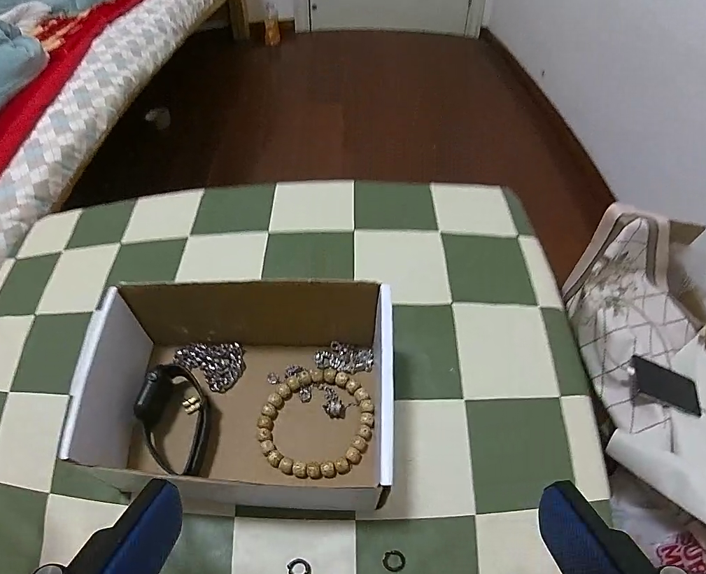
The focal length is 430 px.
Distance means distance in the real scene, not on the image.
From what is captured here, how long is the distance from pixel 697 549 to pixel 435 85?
1.616 metres

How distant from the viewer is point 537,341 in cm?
30.8

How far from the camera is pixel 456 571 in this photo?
208 mm

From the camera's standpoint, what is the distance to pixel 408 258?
1.170 feet

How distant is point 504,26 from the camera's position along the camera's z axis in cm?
165.1

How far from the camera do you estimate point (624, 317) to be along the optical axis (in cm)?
60.9

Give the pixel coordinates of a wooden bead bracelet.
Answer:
[318,424]

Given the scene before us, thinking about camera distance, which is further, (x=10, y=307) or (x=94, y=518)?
(x=10, y=307)

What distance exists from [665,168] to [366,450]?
38.44 inches

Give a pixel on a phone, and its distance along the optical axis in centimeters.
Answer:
[664,386], 53.0 centimeters

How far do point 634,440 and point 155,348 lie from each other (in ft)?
1.973

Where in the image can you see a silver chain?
[216,365]

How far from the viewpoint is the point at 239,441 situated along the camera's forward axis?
25.8cm

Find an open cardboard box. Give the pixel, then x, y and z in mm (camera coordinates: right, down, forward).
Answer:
[102,375], at (-153, 48, 227)

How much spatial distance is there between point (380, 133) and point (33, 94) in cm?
96.2

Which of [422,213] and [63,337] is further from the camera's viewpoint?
[422,213]

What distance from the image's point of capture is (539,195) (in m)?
1.116

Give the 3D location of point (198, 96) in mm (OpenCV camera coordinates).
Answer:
(-581, -747, 1471)

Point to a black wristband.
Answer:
(174, 417)

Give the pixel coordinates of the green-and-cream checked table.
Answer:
(419, 333)

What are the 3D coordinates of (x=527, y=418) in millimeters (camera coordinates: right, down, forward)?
(121, 87, 270)

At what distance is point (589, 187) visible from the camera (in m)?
1.135

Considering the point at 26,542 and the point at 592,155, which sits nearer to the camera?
the point at 26,542
